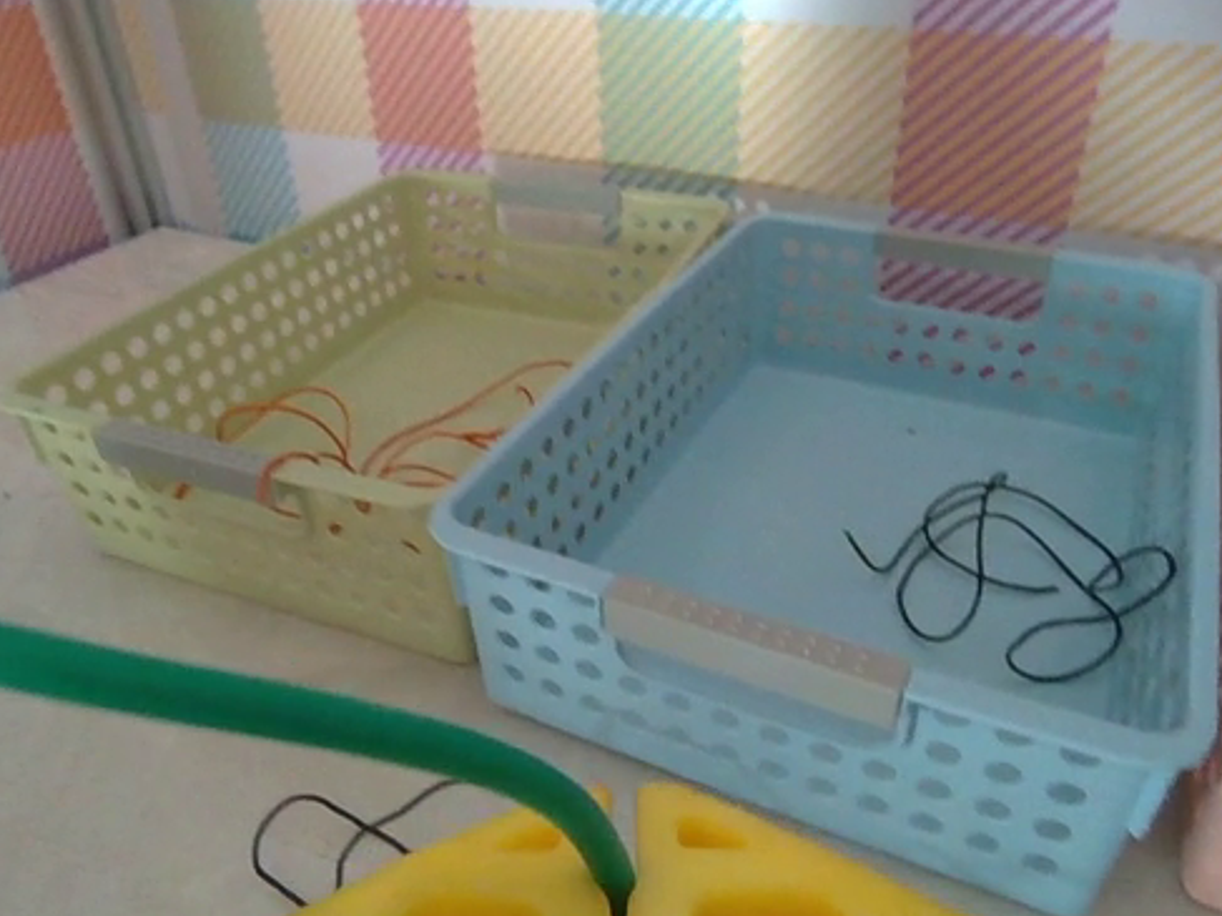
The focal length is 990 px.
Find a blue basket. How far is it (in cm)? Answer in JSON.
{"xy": [676, 606], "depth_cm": 25.4}
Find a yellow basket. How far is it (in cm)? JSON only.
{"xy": [425, 289], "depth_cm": 60.8}
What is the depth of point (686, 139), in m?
0.557
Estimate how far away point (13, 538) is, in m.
0.433
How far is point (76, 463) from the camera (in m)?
0.382
